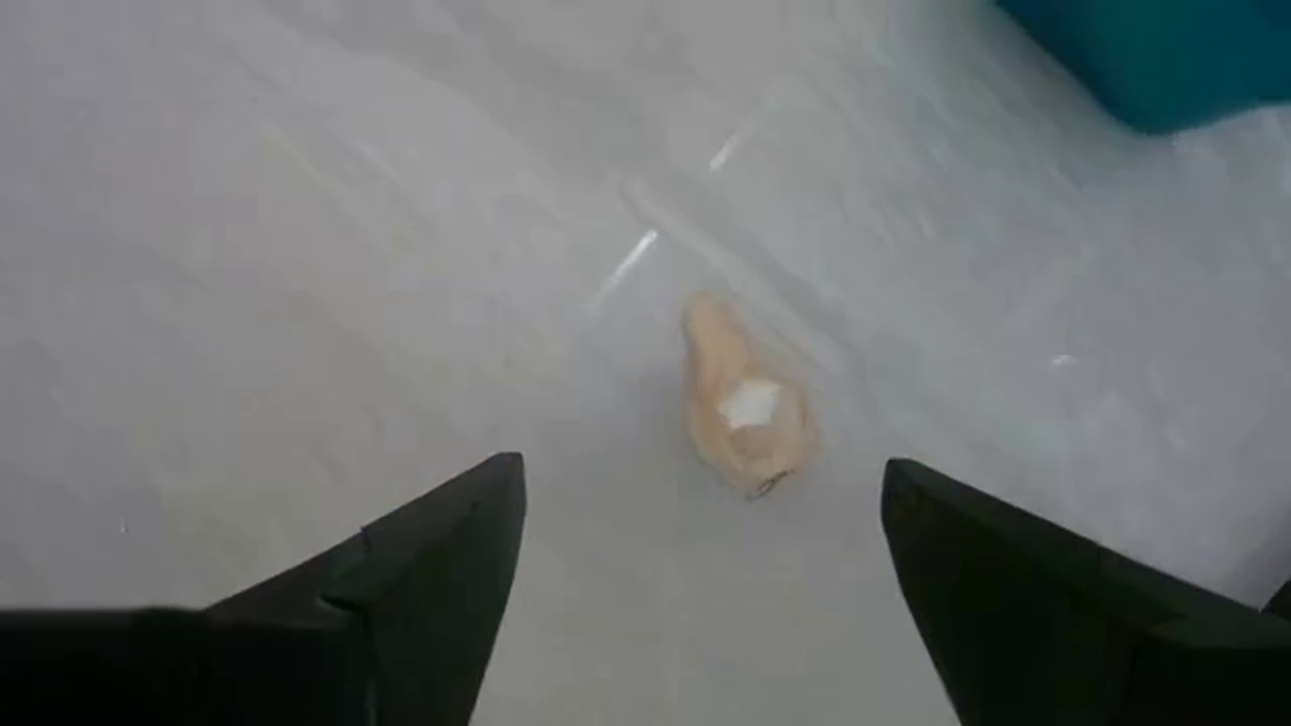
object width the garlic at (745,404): 3.8 cm.
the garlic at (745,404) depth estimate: 24.0 cm.
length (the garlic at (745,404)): 5.6 cm.
